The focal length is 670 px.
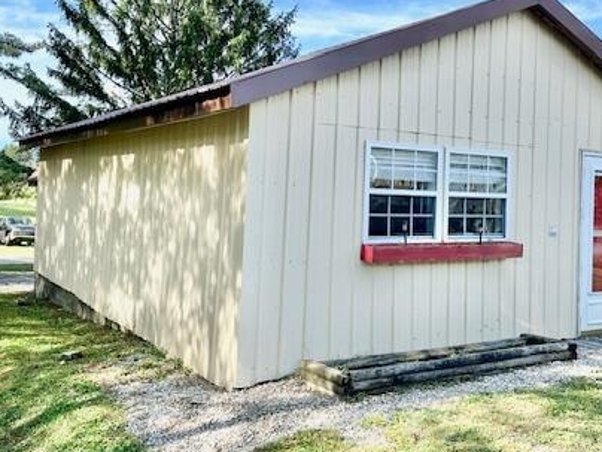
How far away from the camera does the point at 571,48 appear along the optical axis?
7.27 meters

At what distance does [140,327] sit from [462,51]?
175 inches

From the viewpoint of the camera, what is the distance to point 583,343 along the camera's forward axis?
7197mm

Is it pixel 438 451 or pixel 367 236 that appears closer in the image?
pixel 438 451

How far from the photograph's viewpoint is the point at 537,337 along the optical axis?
6.73 meters

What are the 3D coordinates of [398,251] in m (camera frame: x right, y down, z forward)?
(0.87, 0.22, 5.98)

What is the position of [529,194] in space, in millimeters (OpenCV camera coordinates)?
(2439, -332, 7003)

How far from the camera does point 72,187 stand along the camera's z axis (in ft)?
33.8

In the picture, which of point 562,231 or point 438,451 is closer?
point 438,451

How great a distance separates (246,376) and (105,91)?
66.9ft

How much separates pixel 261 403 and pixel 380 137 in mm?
2489

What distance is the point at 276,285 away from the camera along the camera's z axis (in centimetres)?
559

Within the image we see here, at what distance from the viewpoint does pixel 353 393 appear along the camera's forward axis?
516 centimetres

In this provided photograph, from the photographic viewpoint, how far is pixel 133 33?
77.5ft

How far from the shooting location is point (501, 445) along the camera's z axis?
410 centimetres

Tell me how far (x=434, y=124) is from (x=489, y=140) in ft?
2.50

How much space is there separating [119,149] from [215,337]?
350cm

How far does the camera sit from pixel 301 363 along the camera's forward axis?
5728mm

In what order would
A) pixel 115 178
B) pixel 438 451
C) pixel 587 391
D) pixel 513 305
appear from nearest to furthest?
1. pixel 438 451
2. pixel 587 391
3. pixel 513 305
4. pixel 115 178

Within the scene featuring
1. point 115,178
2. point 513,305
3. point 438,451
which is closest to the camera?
point 438,451

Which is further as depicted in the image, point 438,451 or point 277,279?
point 277,279

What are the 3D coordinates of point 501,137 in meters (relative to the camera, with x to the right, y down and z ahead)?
(2.07, -0.91, 6.76)

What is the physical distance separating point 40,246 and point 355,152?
7.82 m
